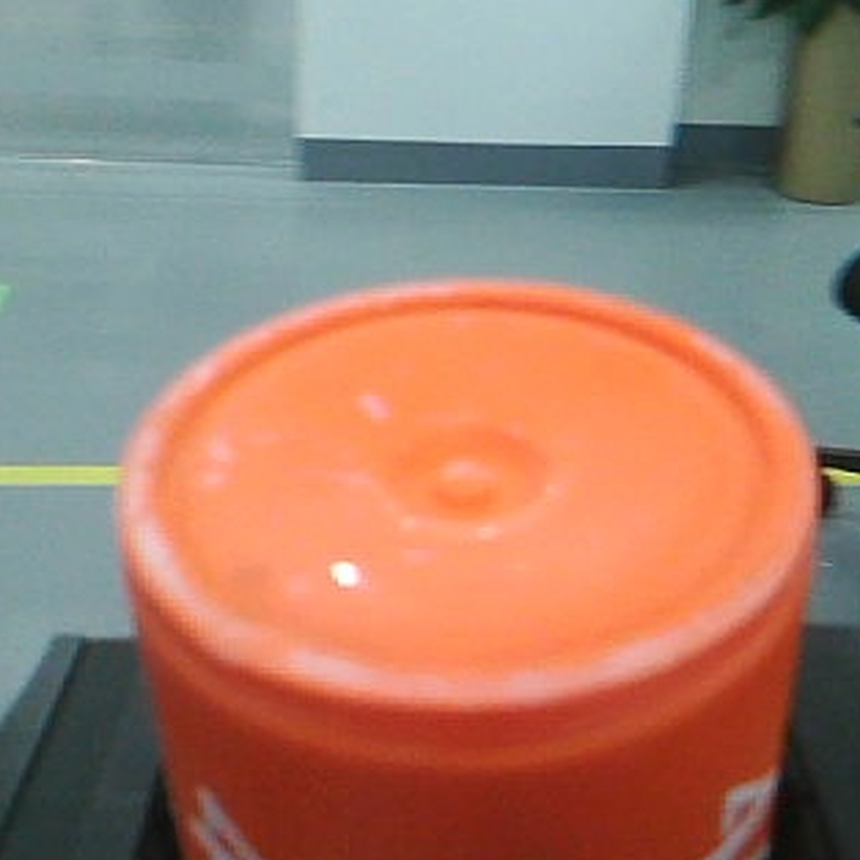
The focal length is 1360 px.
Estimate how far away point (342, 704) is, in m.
0.07
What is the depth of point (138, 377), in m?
2.42
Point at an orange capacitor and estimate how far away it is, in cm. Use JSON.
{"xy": [473, 674], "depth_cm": 7.3}
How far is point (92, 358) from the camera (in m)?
2.48
